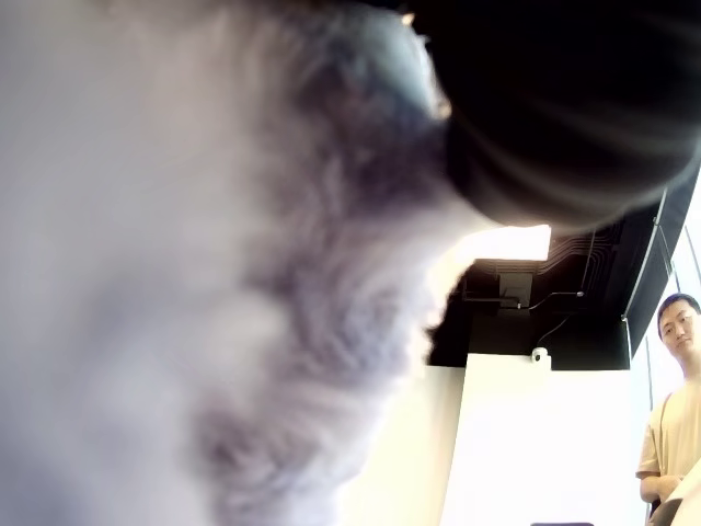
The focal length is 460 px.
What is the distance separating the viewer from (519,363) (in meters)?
3.399

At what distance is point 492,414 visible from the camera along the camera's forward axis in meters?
3.155

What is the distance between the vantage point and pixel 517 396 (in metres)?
3.222

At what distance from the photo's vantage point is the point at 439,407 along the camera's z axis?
11.420 ft

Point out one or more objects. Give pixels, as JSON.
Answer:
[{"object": "person", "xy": [673, 416]}]
